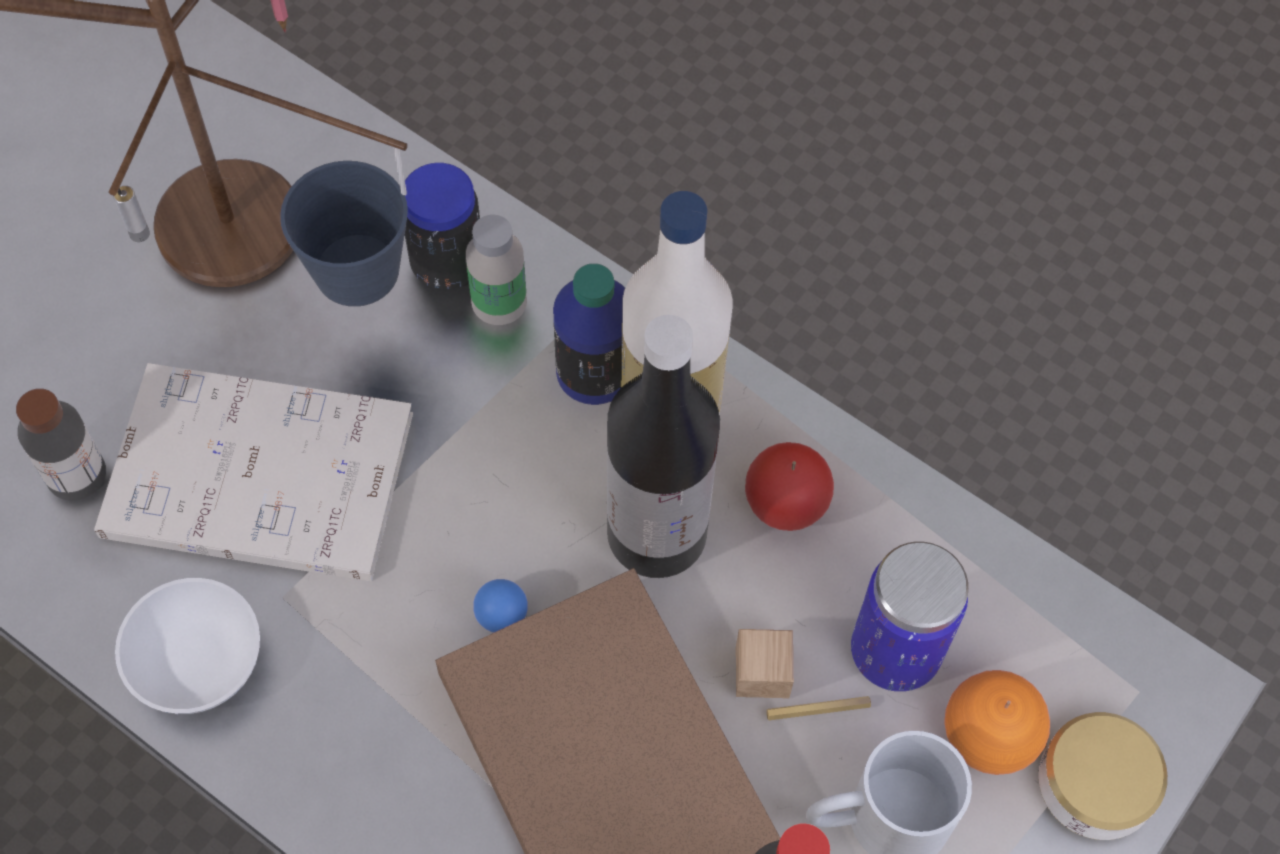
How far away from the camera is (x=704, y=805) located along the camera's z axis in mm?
1304

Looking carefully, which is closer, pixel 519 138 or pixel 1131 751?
pixel 1131 751

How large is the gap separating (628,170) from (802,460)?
45.66 inches

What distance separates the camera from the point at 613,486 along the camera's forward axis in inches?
51.85

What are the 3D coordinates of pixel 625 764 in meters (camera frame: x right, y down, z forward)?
(-0.010, 0.235, 1.316)

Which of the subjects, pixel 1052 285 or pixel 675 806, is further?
pixel 1052 285

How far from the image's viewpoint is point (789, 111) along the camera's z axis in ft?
8.32

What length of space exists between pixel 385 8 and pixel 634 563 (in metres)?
1.42

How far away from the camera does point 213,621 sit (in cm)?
138.9

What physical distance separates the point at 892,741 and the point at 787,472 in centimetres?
22.0

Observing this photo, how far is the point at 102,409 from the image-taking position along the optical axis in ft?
4.83

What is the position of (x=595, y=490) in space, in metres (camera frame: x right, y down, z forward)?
(-0.034, 0.049, 1.447)

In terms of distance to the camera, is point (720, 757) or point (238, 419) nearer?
point (720, 757)

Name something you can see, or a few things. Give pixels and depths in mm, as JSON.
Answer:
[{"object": "ball", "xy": [499, 604], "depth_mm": 1362}, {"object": "book", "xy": [256, 472], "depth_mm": 1432}]

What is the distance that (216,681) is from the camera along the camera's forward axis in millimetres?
1370

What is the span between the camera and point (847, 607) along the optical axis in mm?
1407

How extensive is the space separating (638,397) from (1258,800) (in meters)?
1.21

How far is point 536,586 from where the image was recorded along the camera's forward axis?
1.41 m
